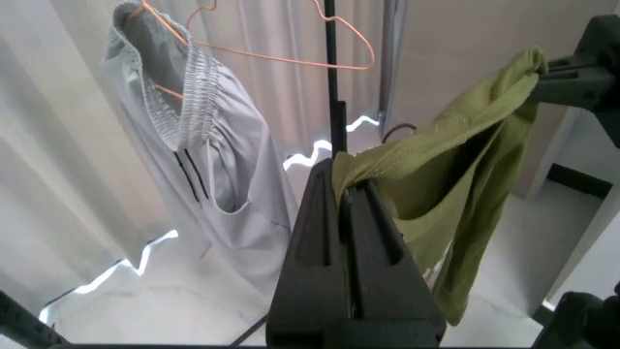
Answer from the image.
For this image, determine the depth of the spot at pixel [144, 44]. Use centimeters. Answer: I'd say 45.0cm.
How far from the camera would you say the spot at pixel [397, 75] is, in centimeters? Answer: It's roughly 167.5cm from the lens.
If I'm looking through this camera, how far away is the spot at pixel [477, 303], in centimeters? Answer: Looks like 110.0cm.
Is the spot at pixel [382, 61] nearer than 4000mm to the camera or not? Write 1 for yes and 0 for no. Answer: 1
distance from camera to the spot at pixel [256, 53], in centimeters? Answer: Estimated at 133.8cm.
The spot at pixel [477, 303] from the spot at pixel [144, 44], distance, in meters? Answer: About 1.231m apart.
